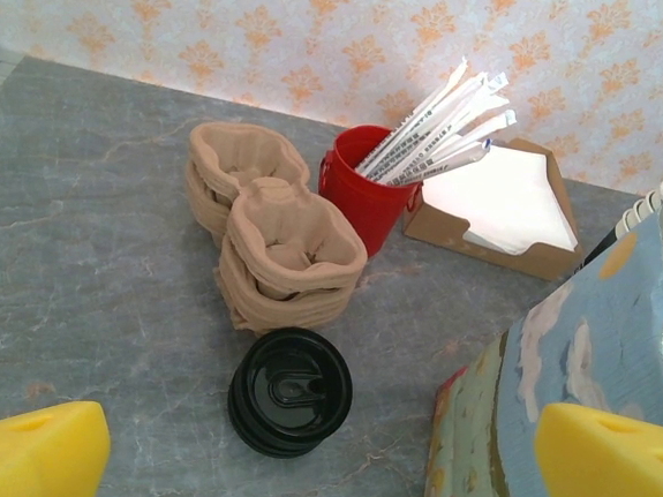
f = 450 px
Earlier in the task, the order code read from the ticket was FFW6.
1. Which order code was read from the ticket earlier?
The order code was FFW6.
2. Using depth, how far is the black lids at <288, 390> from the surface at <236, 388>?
4.2 centimetres
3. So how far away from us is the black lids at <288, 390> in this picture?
35.4 centimetres
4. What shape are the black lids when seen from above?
Round
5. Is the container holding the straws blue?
No, it's red.
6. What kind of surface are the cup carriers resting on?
A grey marble-patterned tabletop
